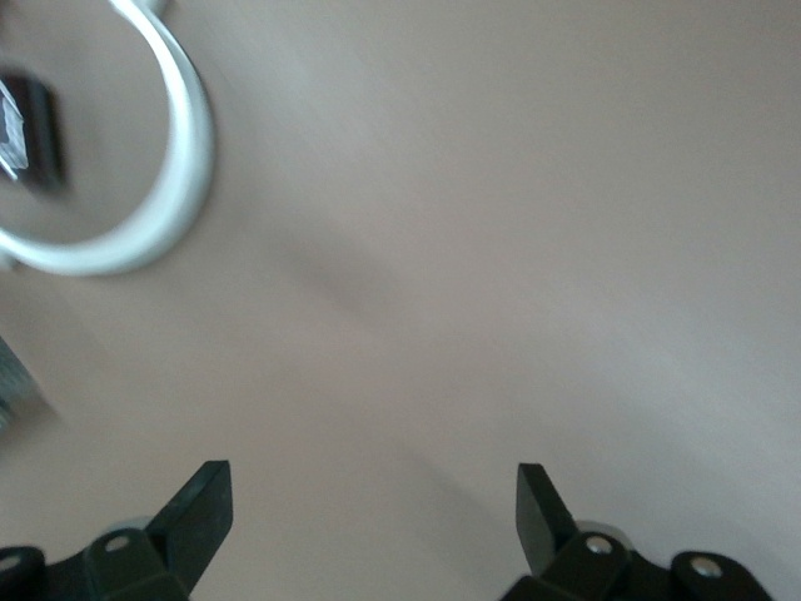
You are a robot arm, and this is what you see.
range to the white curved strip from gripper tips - 20 centimetres
